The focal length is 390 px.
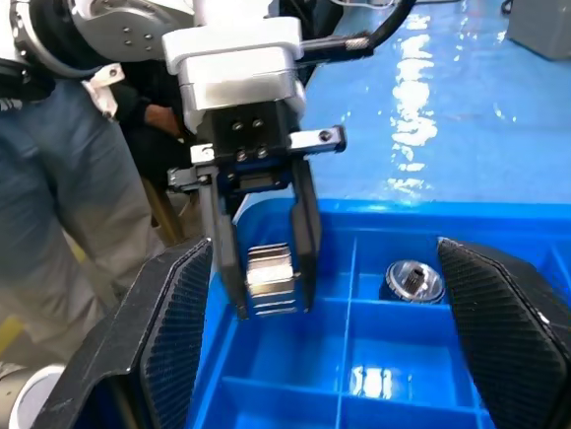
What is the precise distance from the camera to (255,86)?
0.519ft

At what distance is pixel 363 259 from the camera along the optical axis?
0.757 feet

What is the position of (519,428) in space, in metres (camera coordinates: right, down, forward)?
(0.042, 0.038, 0.070)

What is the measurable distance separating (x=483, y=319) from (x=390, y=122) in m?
0.401

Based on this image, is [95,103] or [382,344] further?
[95,103]

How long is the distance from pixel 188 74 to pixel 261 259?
8.2cm

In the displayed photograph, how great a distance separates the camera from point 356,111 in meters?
0.489

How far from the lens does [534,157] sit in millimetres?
360

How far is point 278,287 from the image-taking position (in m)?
0.163

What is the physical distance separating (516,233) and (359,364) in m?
0.109

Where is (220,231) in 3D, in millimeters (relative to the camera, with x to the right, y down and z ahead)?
(-30, 8, 175)

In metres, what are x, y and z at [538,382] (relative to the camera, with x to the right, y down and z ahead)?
(0.042, 0.028, 0.065)

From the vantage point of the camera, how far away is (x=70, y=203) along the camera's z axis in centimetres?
78.8

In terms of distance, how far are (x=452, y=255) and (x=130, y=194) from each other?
33.48 inches

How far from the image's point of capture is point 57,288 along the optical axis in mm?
807

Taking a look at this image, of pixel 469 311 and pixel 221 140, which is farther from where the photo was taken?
pixel 221 140

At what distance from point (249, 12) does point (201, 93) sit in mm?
39

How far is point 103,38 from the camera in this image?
0.226m

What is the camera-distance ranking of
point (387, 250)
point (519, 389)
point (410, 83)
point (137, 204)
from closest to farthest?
point (519, 389), point (387, 250), point (410, 83), point (137, 204)

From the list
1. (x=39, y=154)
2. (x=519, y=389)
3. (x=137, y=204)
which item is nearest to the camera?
(x=519, y=389)

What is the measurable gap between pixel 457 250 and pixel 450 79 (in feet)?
1.685

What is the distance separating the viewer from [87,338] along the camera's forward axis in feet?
0.210
